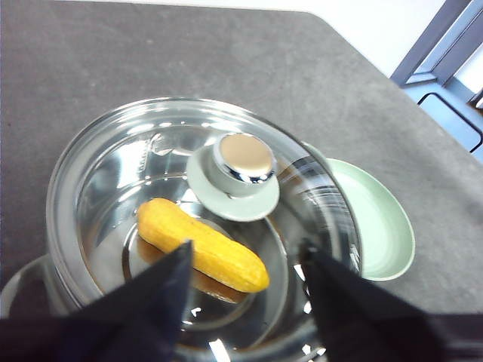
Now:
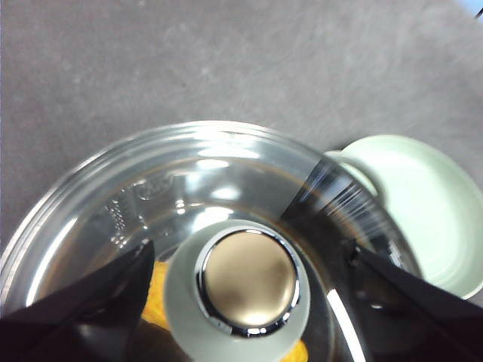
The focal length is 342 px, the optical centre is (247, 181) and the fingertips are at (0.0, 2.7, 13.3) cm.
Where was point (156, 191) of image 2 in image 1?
[167, 149]
